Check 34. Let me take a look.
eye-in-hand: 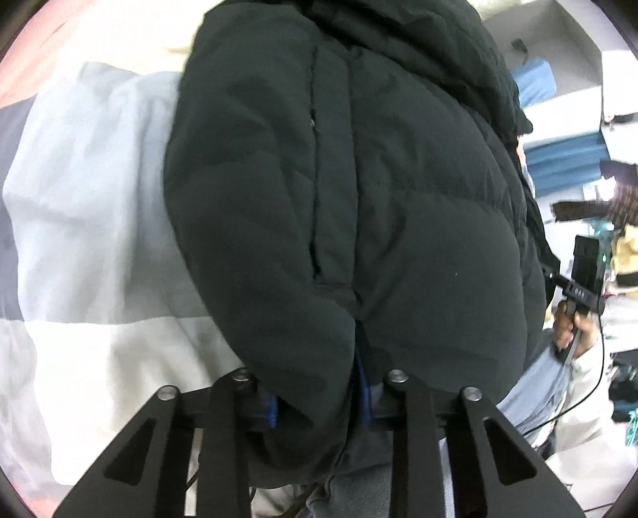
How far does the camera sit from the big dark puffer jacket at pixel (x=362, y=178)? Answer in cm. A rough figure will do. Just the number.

13

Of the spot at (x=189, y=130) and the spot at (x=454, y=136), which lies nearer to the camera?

spot at (x=189, y=130)

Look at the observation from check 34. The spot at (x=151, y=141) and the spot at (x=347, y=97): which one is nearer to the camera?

spot at (x=151, y=141)

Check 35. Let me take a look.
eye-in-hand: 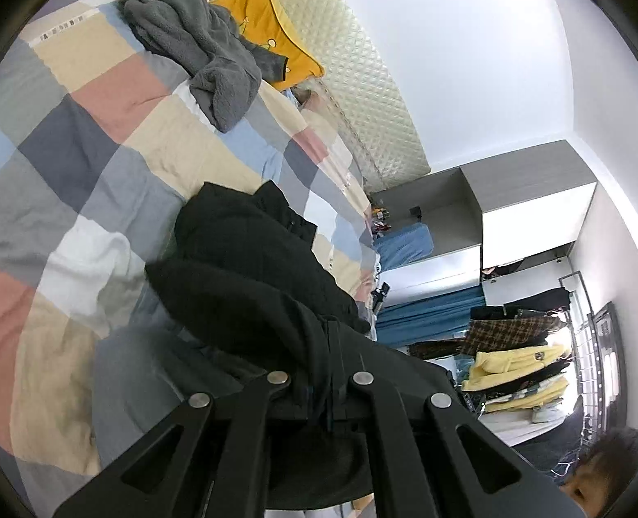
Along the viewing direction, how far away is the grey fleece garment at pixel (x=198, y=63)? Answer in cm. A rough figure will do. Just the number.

47

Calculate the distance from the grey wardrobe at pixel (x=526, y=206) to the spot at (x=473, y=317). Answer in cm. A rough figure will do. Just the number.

91

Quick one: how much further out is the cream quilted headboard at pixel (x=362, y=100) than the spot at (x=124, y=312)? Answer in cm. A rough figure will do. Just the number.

91

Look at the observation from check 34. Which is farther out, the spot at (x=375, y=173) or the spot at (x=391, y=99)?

spot at (x=391, y=99)

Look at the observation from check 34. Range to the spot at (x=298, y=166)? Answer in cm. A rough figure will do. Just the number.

11

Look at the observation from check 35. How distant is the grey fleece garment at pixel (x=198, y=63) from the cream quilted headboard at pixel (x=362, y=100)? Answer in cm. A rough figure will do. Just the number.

99

